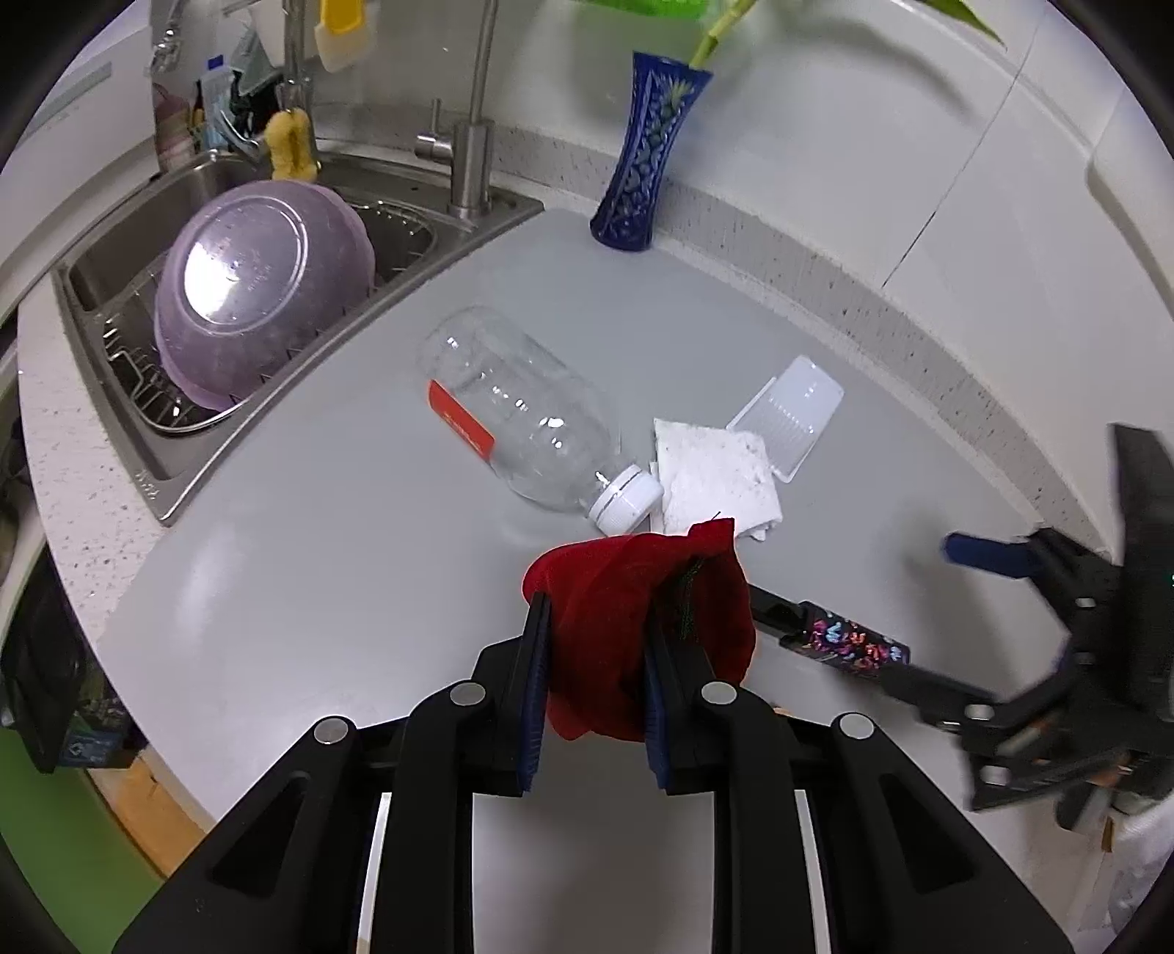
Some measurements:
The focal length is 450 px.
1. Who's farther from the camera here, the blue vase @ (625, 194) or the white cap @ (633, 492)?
The blue vase
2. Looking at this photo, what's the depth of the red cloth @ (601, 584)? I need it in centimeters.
10.3 centimeters
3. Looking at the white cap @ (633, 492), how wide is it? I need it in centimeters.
1.9 centimeters
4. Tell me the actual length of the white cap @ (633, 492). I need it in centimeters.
3.0 centimeters
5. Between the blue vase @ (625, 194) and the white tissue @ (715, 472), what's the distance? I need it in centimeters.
24.4 centimeters
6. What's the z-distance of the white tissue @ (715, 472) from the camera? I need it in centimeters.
22.2 centimeters
